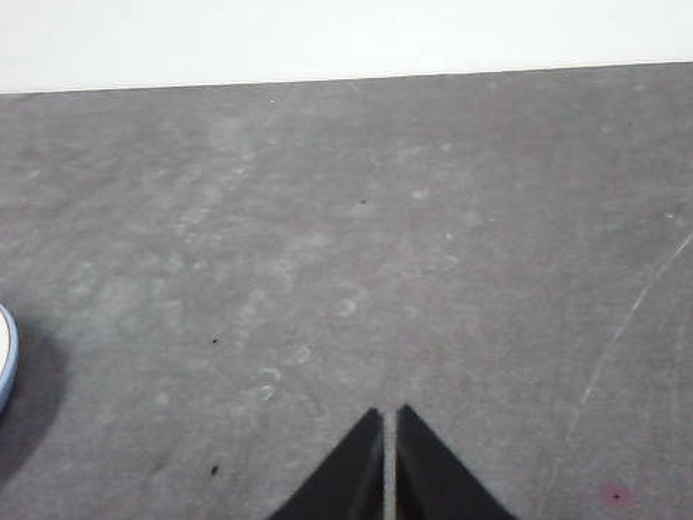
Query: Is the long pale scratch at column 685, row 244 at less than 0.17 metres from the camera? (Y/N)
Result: N
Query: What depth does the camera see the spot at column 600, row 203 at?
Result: 42.6 centimetres
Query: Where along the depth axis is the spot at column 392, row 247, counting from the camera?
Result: 40.7 centimetres
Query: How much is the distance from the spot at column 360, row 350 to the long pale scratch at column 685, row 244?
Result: 20.7 centimetres
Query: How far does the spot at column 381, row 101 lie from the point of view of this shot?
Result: 64.2 centimetres
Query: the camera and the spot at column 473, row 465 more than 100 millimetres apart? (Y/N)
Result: Y
